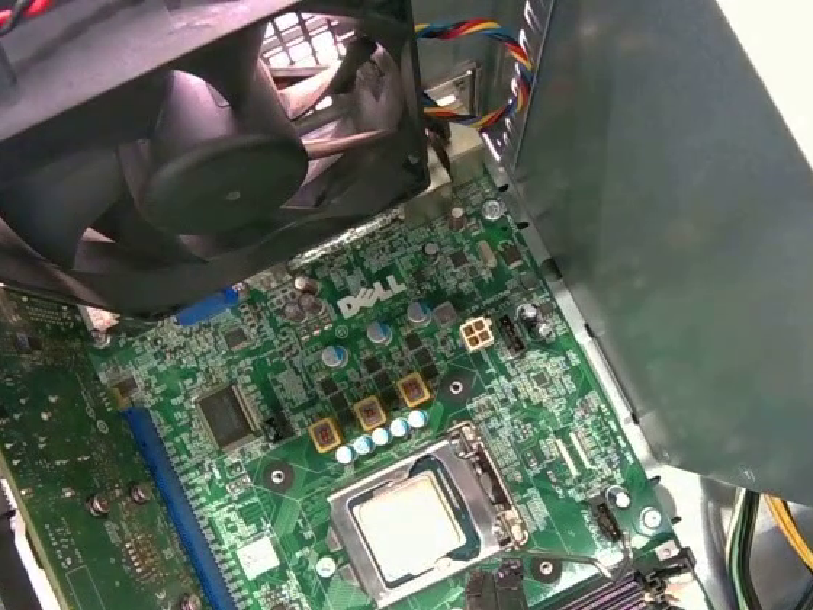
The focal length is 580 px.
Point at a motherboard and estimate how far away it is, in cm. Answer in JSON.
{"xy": [276, 472], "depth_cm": 21.6}
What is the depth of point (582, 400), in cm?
22.0
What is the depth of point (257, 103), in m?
0.118
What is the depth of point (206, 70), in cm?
9.7
